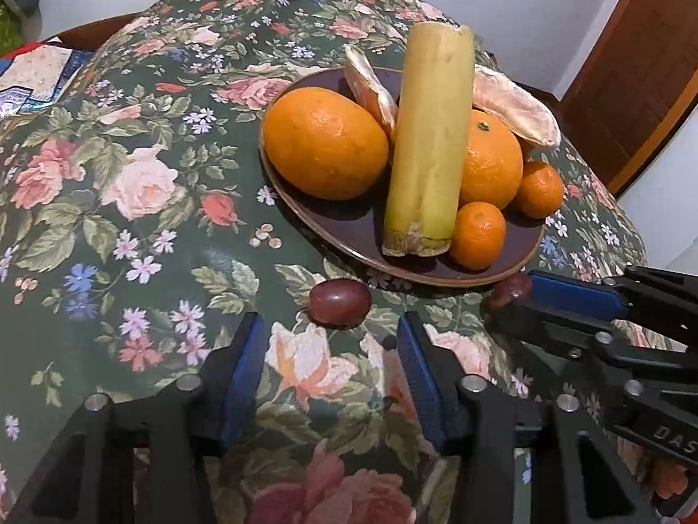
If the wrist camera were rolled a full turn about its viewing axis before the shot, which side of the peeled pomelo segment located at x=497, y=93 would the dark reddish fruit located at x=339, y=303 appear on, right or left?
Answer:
left
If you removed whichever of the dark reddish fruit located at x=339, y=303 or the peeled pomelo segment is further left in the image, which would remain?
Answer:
the peeled pomelo segment
